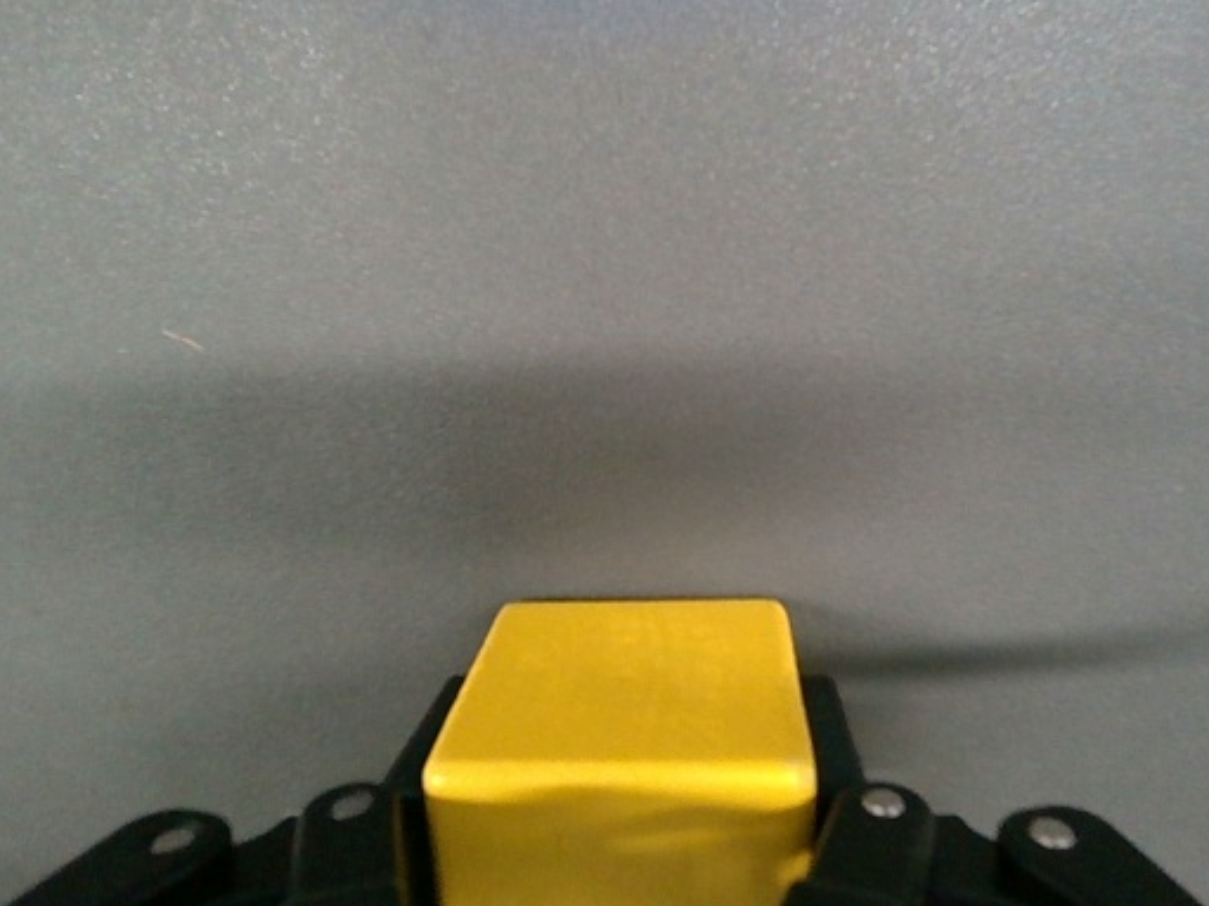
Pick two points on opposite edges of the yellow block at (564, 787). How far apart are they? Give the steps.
True span ≈ 4.9 cm
Opposite edges: (424, 787), (817, 787)
Span in the image = 817 - 424 = 393 px
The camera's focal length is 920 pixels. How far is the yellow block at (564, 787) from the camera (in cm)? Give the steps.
Depth = focal length * true span / span in the image = 920 * 4.9 / 393 = 11.5 cm
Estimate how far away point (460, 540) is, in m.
0.155
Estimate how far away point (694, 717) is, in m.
0.125
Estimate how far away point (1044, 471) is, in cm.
15.1
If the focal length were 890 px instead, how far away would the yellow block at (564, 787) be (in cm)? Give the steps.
Depth = focal length * true span / span in the image = 890 * 4.9 / 393 = 11.1 cm
